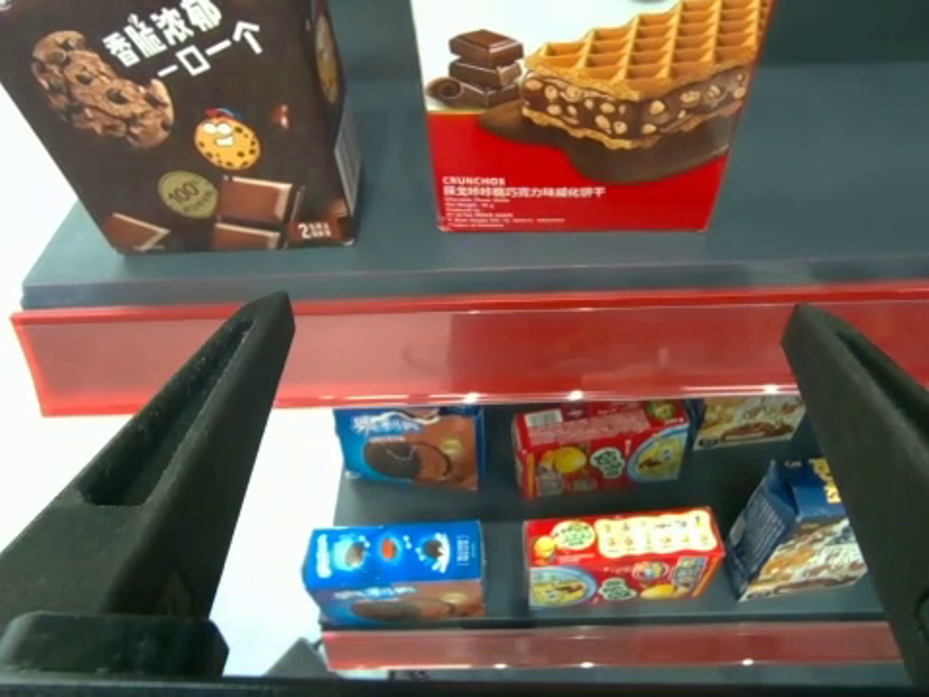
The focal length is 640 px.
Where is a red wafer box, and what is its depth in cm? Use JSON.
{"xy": [624, 558], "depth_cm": 46.3}
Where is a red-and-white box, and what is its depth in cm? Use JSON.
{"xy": [589, 90], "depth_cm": 18.4}
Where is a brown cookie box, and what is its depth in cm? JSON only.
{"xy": [244, 60], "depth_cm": 17.4}
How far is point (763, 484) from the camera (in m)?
0.443
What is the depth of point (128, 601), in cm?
7.1
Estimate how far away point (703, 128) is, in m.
0.195
